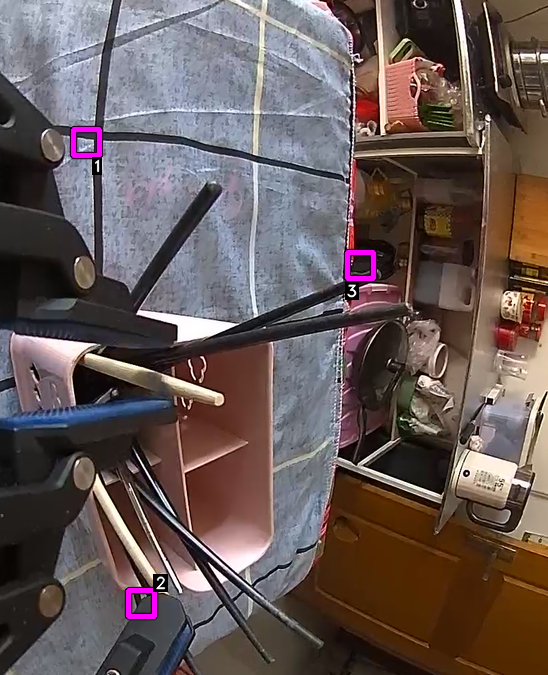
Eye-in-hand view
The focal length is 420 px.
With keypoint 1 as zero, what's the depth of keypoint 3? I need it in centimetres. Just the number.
129.1
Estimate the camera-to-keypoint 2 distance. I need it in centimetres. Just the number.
12.6
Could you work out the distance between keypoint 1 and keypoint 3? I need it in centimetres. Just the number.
137.3
